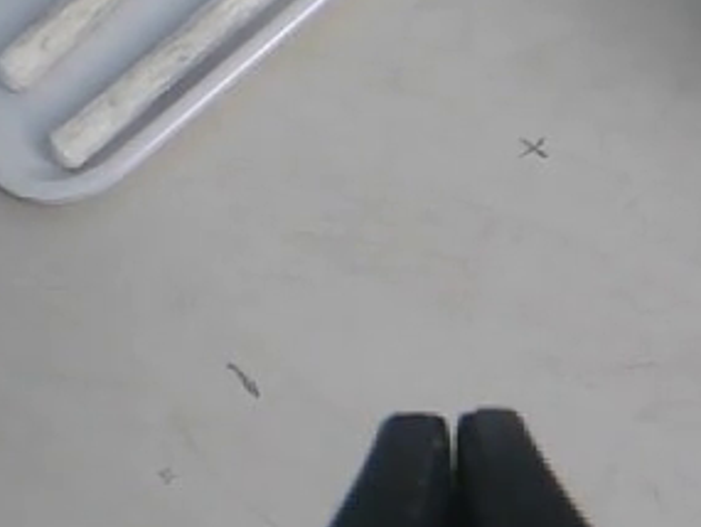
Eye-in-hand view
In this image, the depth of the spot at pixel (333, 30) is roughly 39 cm.
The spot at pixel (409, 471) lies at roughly 10 cm from the camera.
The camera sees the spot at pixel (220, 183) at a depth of 38 cm.
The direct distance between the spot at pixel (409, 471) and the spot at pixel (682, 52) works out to 27 cm.
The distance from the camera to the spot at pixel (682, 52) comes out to 35 cm.
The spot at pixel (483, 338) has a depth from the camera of 33 cm.
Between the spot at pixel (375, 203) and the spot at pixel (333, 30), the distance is 7 cm.
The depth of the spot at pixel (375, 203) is 36 cm.
